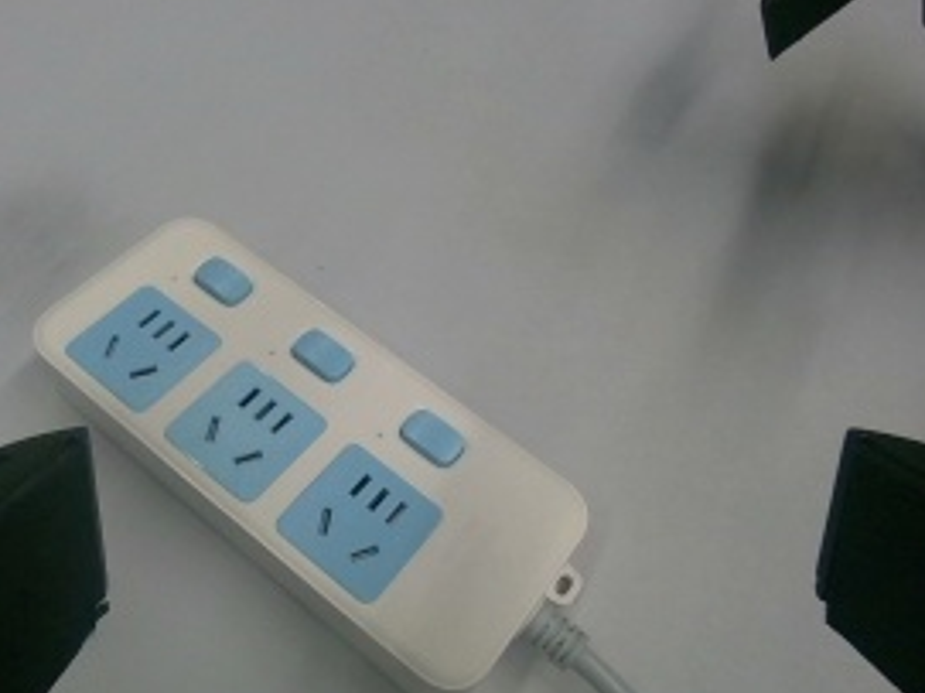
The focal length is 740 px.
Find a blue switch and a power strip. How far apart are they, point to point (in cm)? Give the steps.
Blue switch: pixel (431, 435), depth ≈ 21.3 cm
Power strip: pixel (390, 506), depth ≈ 20.3 cm
Offset in the image plane ≈ 2.3 cm
Depth offset = 21.3 − 20.3 = 1.0 cm
Total distance = √(offset in the image plane² + depth offset²) = √(2.3² + 1.0²) = 2.5 cm
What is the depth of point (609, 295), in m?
0.285
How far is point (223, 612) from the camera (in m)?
0.215
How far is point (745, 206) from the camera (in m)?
0.317
